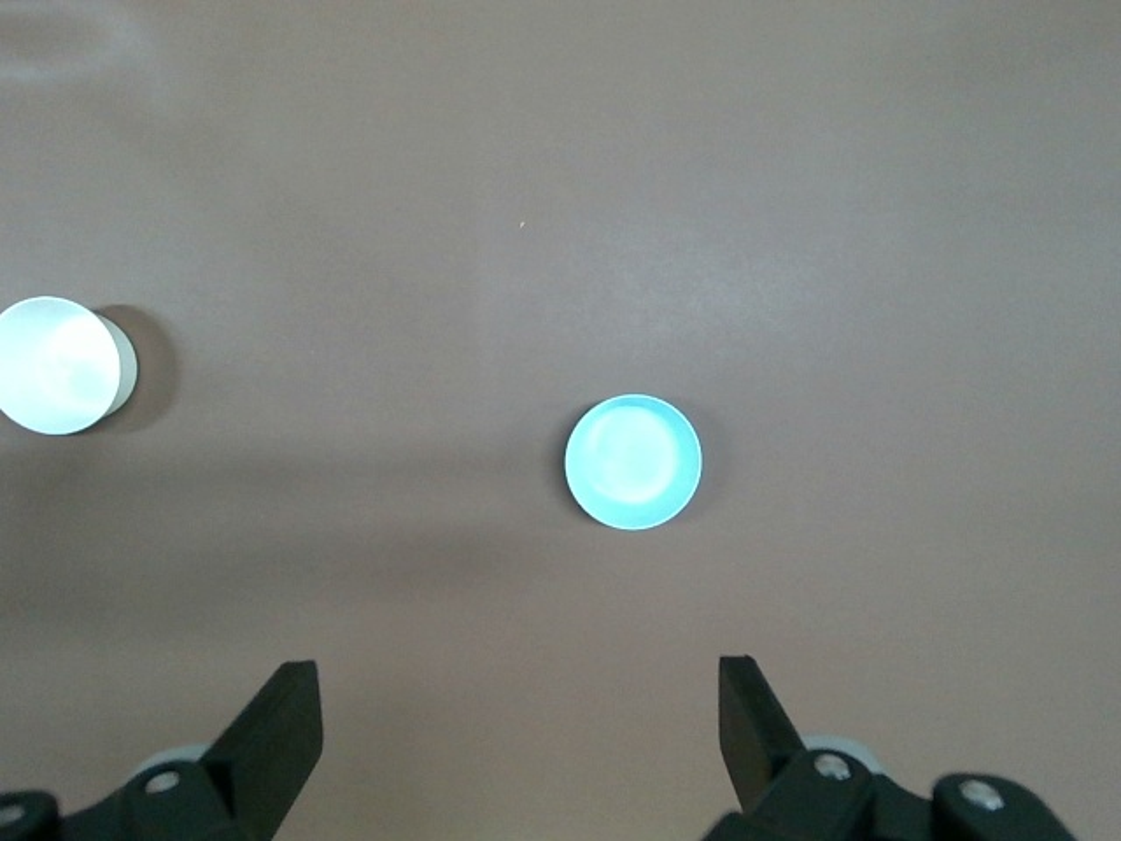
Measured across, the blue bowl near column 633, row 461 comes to 12 cm.
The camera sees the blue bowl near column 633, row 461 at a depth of 63 cm.
